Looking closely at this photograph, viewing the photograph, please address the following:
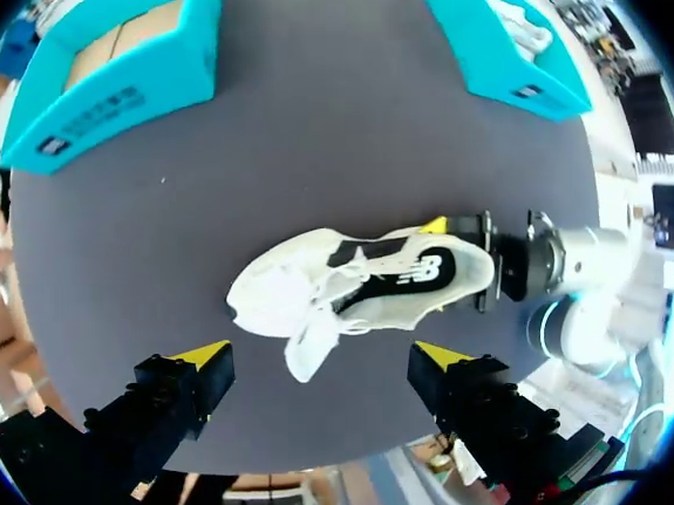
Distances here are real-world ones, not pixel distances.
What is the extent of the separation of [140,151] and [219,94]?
0.446 ft

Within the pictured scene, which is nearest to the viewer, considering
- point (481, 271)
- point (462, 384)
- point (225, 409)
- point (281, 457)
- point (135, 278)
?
point (462, 384)

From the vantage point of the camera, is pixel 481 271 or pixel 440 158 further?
pixel 440 158

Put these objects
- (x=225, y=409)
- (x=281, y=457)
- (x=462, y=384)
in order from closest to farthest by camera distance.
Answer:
(x=462, y=384) → (x=225, y=409) → (x=281, y=457)

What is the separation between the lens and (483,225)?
0.888ft

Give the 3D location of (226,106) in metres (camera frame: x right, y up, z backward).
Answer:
(-0.140, 0.191, -0.258)

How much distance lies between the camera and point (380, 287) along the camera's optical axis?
288mm

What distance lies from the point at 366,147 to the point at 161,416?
0.33 m

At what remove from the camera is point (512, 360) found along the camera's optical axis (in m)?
0.41

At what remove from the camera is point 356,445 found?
35.5 cm

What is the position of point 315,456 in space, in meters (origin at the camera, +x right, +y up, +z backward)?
(-0.033, -0.377, -0.342)

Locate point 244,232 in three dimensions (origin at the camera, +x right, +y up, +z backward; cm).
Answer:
(-11.1, 2.4, -28.3)

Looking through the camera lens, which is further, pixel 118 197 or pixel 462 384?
pixel 118 197

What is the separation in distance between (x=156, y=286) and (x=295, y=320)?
202mm

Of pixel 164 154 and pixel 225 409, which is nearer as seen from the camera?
pixel 164 154

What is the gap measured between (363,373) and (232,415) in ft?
0.72

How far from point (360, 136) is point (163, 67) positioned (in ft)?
0.84

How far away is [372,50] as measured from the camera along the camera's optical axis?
285 mm

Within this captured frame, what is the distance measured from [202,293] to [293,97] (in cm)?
28.0

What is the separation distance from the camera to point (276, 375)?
1.019ft

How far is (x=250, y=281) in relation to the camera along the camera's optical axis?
242mm

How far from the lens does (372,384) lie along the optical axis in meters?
0.34

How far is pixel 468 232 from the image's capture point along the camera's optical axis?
278 mm
